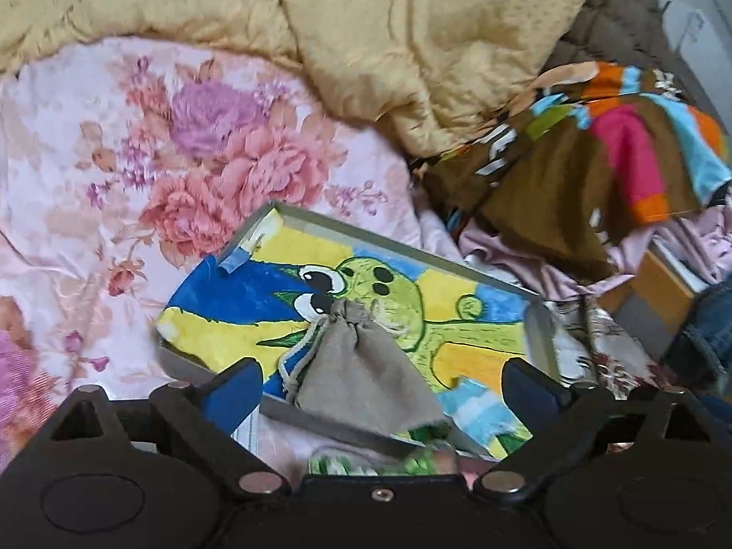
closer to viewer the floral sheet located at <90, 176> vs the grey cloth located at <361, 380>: grey cloth
